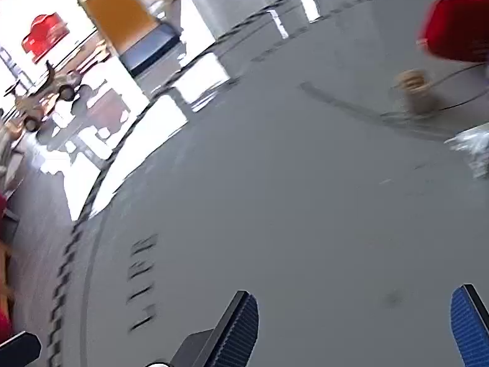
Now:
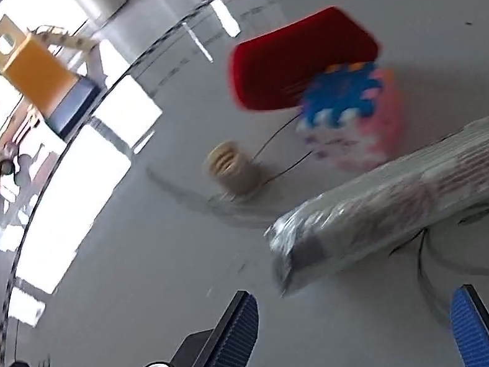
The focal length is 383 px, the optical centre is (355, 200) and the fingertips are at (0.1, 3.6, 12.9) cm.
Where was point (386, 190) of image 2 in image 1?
out of view
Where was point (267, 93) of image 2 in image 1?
[454, 44]
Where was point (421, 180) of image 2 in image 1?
out of view
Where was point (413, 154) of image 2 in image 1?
out of view
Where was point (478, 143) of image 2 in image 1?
out of view
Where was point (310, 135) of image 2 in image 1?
out of view
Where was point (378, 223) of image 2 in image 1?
out of view
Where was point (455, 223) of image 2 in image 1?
out of view
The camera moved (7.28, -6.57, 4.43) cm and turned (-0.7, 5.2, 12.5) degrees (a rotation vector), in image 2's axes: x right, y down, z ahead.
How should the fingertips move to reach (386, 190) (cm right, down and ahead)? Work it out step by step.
Match in image 1: out of view, so can't triangulate
Estimated depth ~ 15.3 cm
Right of the camera = (x - centre x) * depth / focal length = (386 - 355) * 15.3 / 383 = 1.2 cm
Down from the camera = (y - centre y) * depth / focal length = (190 - 200) * 15.3 / 383 = -0.4 cm
From the fingertips = (right, down, depth) - fingertips = (1.2, -0.4, 15.3) - (0.1, 3.6, 12.9) = (1.1, -4.0, 2.4) cm
Would closing now pinch that exact spot? no
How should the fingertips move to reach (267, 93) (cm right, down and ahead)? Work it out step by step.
Match in image 1: (454, 44)
Lens distortion: too large to triangulate
Estimated depth ~ 20.1 cm
Right of the camera ~ -4.8 cm
Down from the camera ~ -5.9 cm
From the fingertips = (right, down, depth) - fingertips = (-4.8, -5.9, 20.1) - (0.1, 3.6, 12.9) = (-4.9, -9.5, 7.2) cm
Would closing now pinch that exact spot? no
